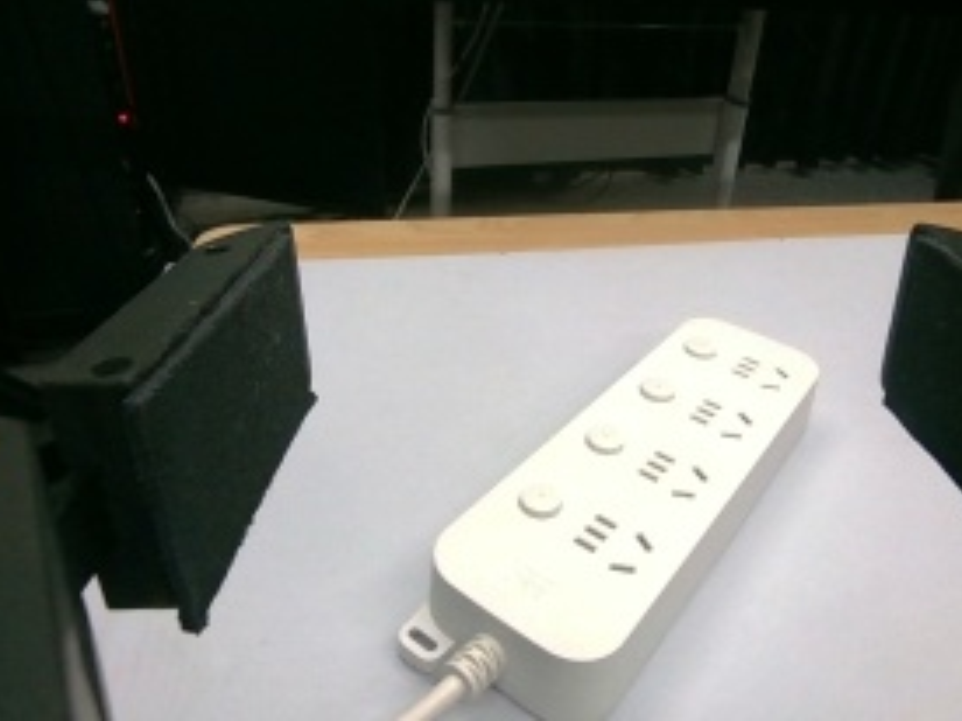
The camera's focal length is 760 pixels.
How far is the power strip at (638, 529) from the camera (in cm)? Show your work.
Actual size ≈ 7.3 cm
Edge pixels: (532, 456), (705, 575)
Apparent size = √((705 − 532)² + (575 − 456)²) = 210 px
Depth = focal length × actual size / apparent size = 760 × 7.3 / 210 = 26.4 cm
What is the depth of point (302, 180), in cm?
211.6
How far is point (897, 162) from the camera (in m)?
2.931
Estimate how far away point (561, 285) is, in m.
0.472
